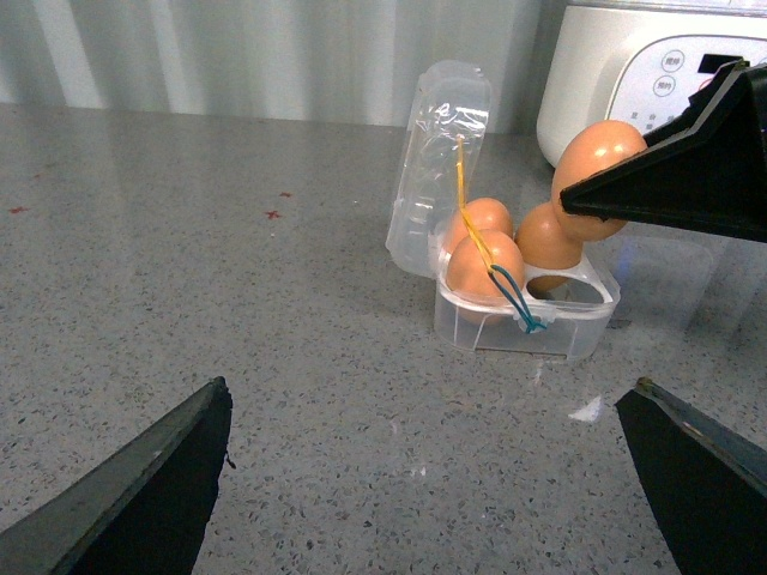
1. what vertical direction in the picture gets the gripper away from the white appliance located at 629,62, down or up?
down
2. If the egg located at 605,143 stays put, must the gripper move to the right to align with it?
yep
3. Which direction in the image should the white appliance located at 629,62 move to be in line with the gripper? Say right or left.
left
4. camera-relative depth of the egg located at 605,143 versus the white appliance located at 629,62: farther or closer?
closer
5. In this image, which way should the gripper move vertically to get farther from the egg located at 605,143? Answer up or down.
down
